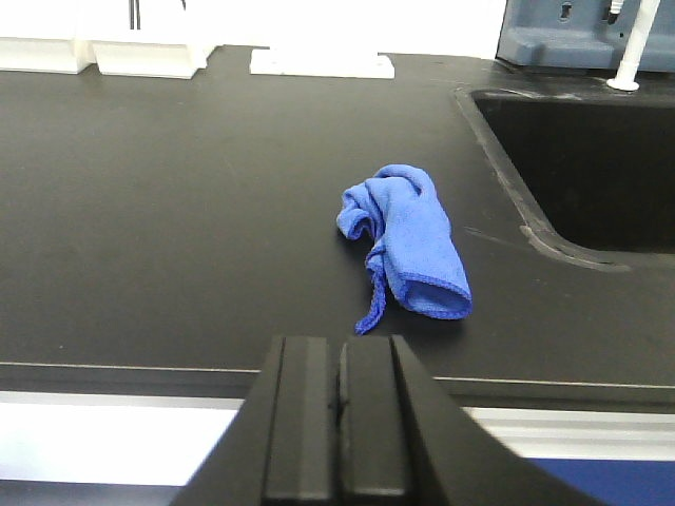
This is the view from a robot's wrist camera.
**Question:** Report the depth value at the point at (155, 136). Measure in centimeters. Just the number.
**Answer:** 57.7

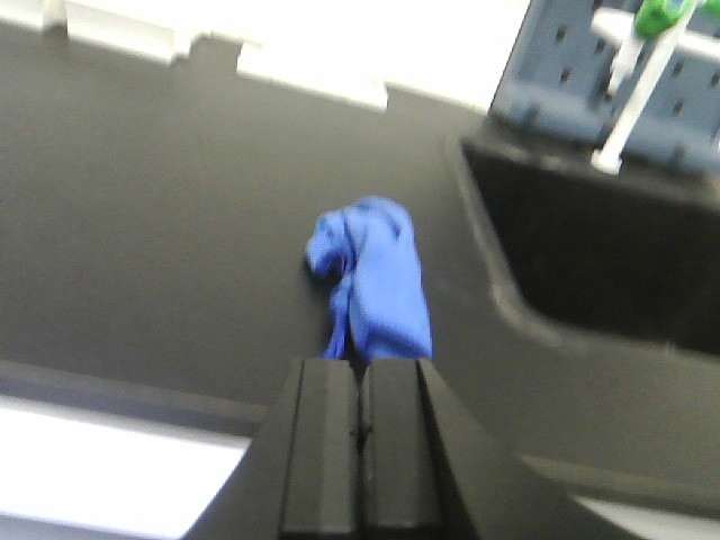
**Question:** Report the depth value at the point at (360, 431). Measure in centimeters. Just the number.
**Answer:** 9.6

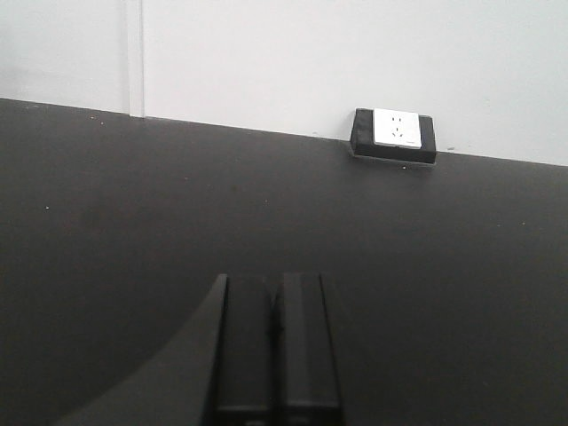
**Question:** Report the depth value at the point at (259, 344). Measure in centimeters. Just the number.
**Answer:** 9.0

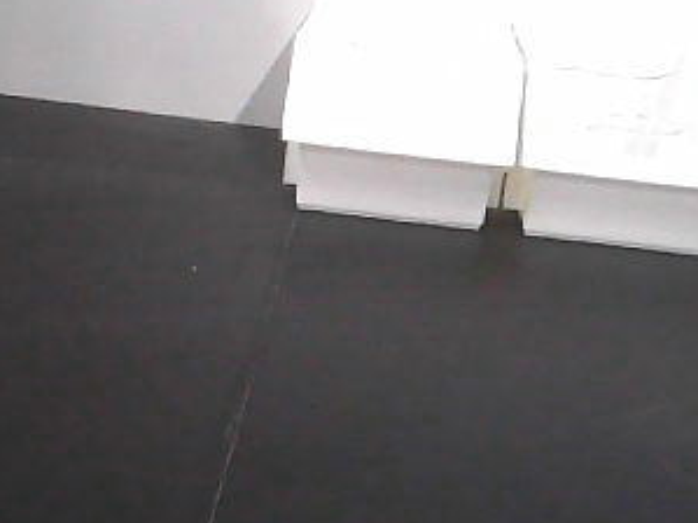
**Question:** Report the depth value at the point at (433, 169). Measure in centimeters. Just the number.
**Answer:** 77.9

